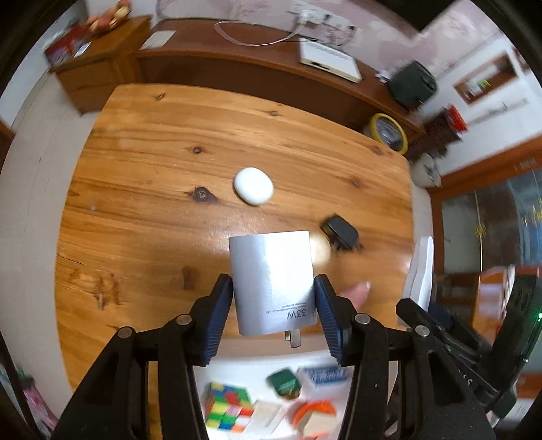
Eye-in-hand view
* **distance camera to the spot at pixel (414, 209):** 51 in
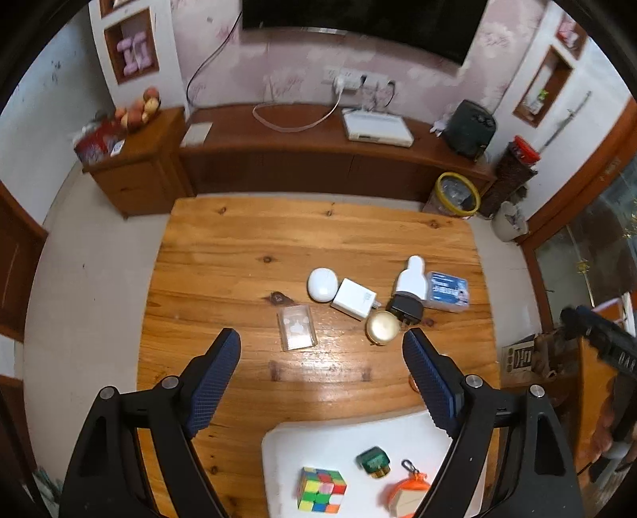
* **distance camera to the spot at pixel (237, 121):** 39 in
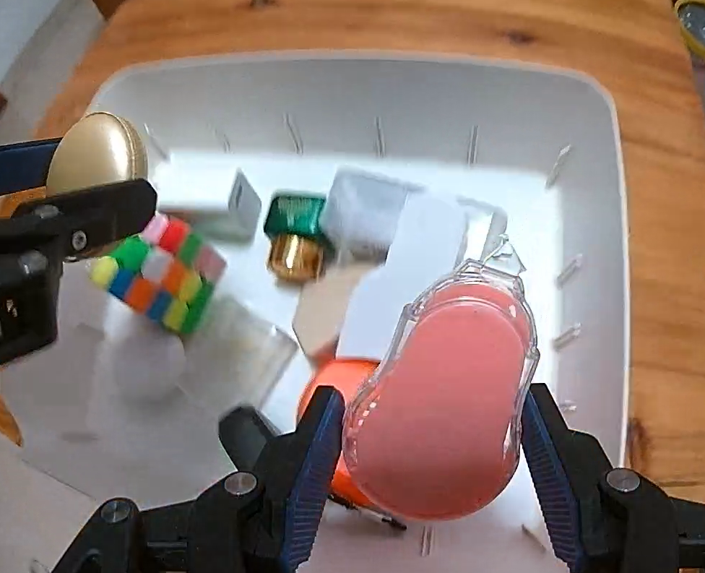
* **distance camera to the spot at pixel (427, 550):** 7 in
